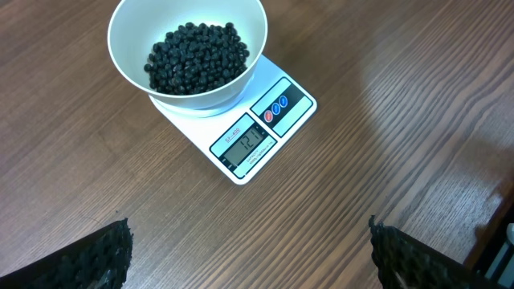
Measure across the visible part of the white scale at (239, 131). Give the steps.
Real size ~ 15.0 cm
Opposite edges: (195, 144), (273, 63)
Size in pixels = sqrt((273 - 195)**2 + (144 - 63)**2) = 112 px
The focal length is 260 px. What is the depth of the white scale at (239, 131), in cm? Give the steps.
Distance from the camera = focal length * real size / size in pixels = 260 * 15.0 / 112 = 34.8 cm
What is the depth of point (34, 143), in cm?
34.0
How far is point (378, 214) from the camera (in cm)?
32.1
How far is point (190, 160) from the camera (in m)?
0.34
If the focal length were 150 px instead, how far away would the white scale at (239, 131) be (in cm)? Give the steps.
Distance from the camera = focal length * real size / size in pixels = 150 * 15.0 / 112 = 20.1 cm
